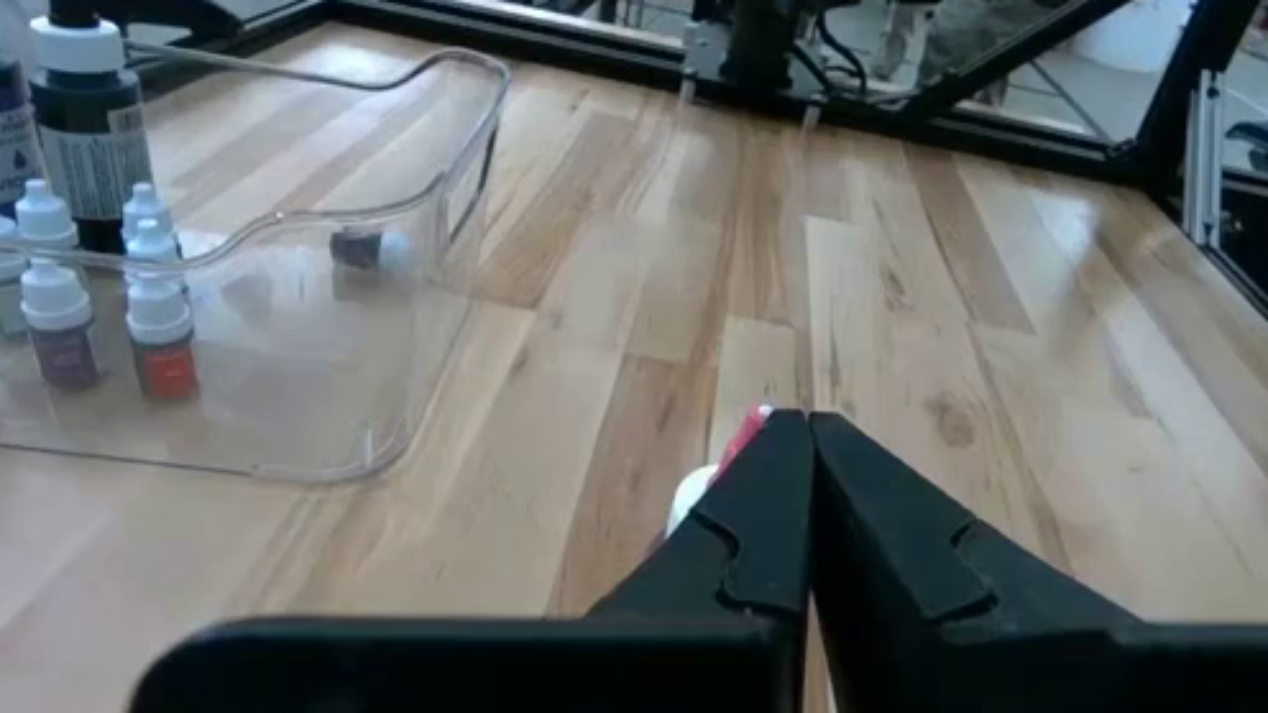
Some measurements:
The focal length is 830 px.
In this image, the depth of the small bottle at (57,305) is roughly 267 mm.
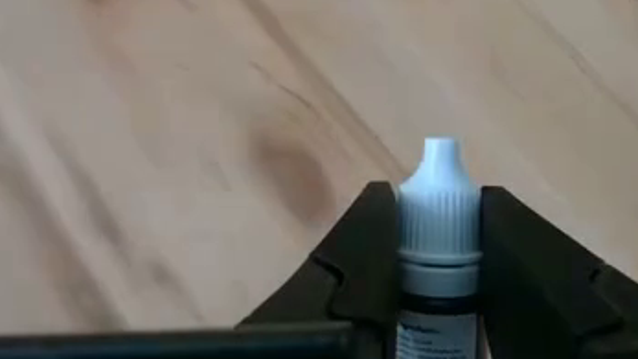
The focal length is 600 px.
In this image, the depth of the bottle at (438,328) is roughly 97 mm.
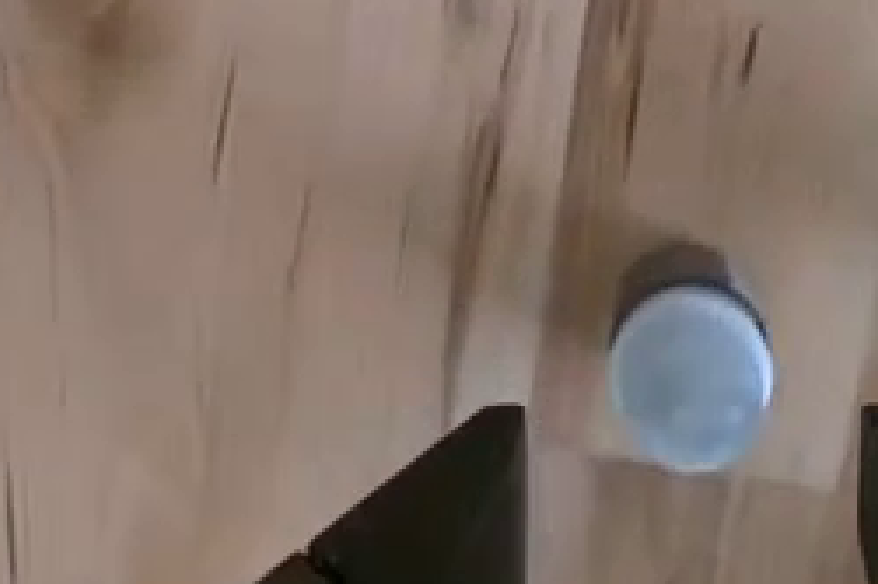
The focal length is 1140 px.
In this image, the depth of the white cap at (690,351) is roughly 118 mm.
